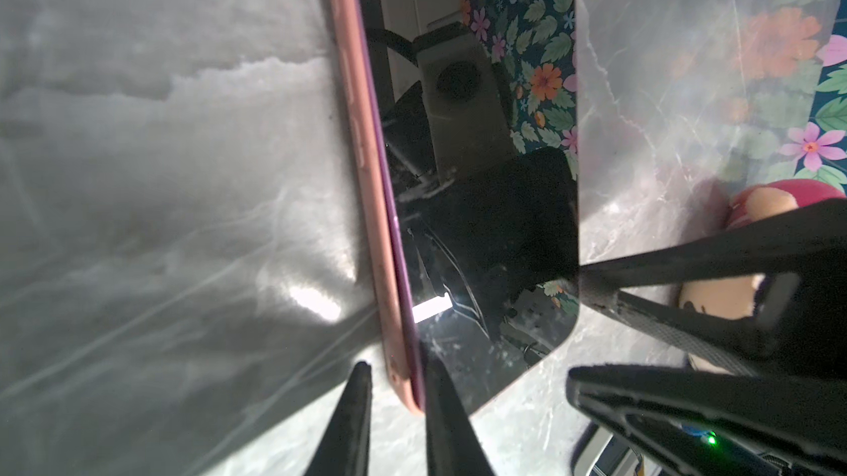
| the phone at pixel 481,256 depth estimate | 111 millimetres |
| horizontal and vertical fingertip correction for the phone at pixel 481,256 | 28 millimetres right / 19 millimetres up |
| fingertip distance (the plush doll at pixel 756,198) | 322 millimetres |
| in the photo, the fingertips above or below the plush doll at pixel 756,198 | below |
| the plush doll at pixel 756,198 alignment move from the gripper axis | 276 millimetres right / 34 millimetres down |
